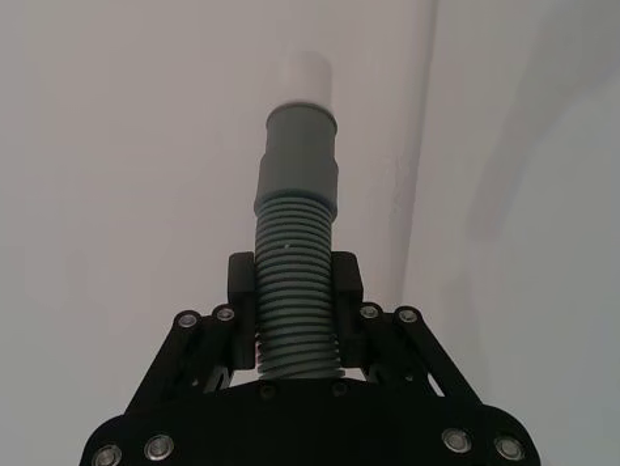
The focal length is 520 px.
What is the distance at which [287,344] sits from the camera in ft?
0.470

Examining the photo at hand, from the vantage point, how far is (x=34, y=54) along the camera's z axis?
39.7cm

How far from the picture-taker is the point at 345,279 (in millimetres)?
151

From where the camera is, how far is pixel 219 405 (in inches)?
3.96

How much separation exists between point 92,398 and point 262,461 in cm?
33.7

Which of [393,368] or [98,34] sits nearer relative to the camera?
[393,368]

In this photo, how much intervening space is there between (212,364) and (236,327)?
0.058ft

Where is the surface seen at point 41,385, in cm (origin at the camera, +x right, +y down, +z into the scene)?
(-20.0, 11.4, 37.3)

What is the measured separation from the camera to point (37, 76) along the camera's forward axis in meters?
0.396

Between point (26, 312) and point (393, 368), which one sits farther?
point (26, 312)

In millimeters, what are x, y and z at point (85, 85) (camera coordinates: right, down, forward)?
(-182, -119, 400)

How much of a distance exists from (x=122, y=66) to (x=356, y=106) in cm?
19.6

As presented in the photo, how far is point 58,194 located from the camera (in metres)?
0.385

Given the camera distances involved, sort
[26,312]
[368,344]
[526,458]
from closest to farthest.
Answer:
[526,458]
[368,344]
[26,312]

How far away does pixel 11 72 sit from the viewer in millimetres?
394

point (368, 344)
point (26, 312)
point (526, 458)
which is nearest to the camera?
point (526, 458)

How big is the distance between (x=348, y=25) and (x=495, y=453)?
0.405 meters

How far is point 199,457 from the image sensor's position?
0.294 feet

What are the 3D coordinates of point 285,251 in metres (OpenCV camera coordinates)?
(-0.007, 0.006, 0.153)

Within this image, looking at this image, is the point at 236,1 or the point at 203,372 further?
the point at 236,1

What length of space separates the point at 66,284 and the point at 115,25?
0.213 m

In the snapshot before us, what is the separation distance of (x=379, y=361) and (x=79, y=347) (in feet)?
1.035

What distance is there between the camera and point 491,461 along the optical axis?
92 mm
